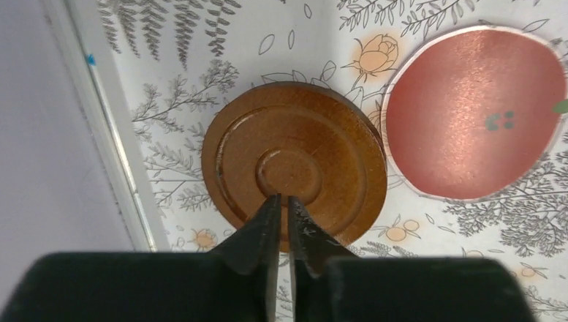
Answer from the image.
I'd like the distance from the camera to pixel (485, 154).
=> ~15.6 cm.
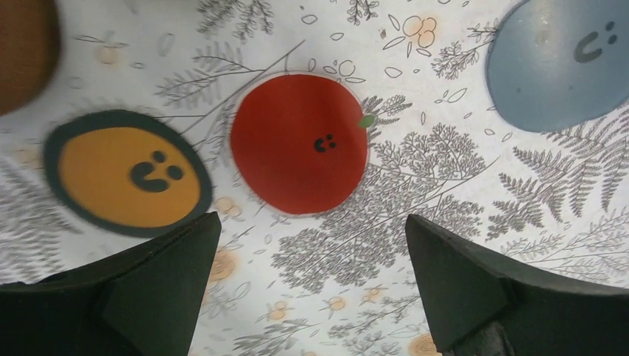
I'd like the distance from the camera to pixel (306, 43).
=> ~15.4 cm.
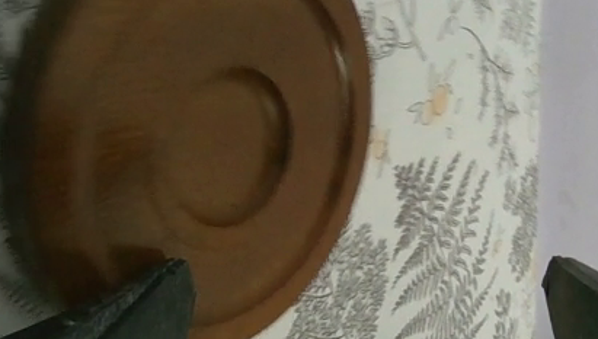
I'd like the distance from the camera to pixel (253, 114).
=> ~16.5 cm.
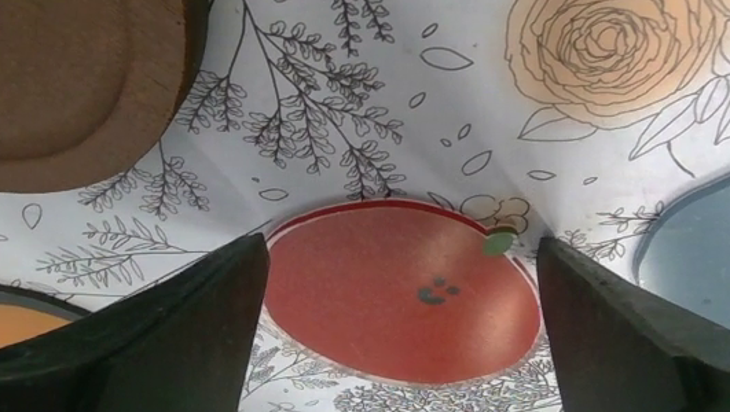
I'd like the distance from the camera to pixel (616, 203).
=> ~13.4 cm.
